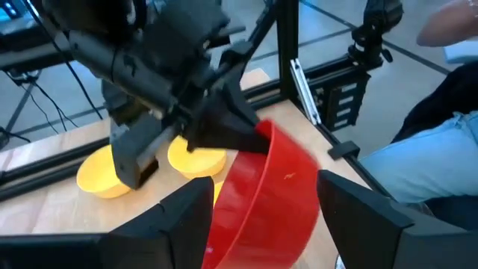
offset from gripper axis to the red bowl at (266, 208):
right 0.4 cm, down 2.8 cm
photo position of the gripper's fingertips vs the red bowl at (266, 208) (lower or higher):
higher
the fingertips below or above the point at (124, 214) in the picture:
above
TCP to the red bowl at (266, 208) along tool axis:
1.7 cm
